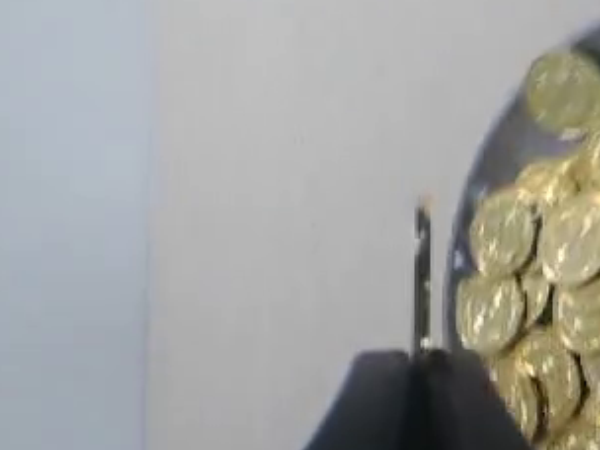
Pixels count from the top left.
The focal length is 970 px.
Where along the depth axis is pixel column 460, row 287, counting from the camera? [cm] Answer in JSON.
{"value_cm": 38.3}
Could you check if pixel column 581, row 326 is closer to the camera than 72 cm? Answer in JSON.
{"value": true}
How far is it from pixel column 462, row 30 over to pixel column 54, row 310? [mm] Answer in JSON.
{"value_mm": 362}
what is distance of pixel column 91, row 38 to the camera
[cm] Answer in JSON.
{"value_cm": 75.1}
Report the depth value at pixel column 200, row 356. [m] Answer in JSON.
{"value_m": 0.623}
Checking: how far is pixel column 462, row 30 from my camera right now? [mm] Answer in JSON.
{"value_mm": 423}
